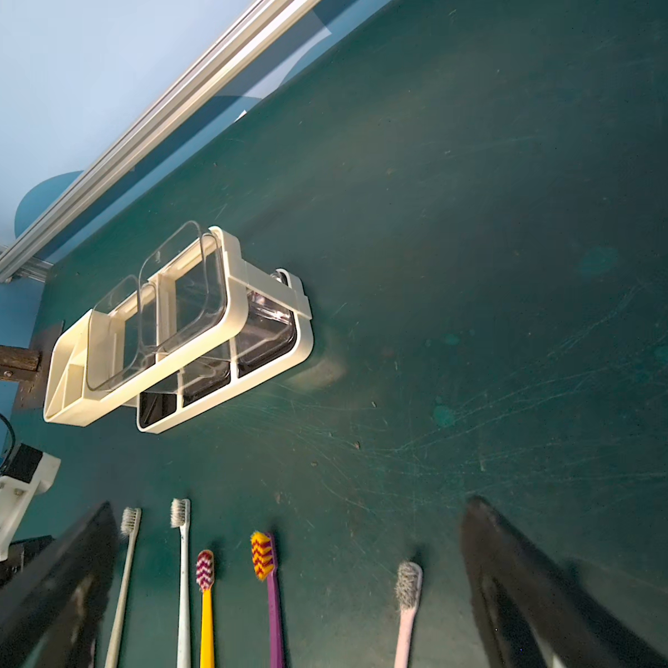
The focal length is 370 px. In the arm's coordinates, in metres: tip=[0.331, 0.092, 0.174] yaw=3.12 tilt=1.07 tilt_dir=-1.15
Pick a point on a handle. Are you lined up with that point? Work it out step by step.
Handle: pixel (207, 620)
Where the gripper would land if it went straight down: (463, 517)
Error right in the picture ≈ -0.204 m
Error up in the picture ≈ -0.071 m
Picture right, in the arm's axes = (cos(yaw), sin(yaw)) = (cos(3.12), sin(3.12)) = (-1.000, 0.022)
Picture up, in the arm's axes = (-sin(yaw), cos(yaw)) = (-0.022, -1.000)
Move = error right × picture right + error up × picture up = -0.204 × (-1.000, 0.022) + (-0.071) × (-0.022, -1.000) = (0.206, 0.067) m
New position = tip + move = (0.331, 0.092) + (0.206, 0.067) = (0.537, 0.159) m
Length of the move = √(0.206² + 0.067²) = 0.217 m
Lined up (within 0.02 m)? 0.217 ≥ 0.02, so no
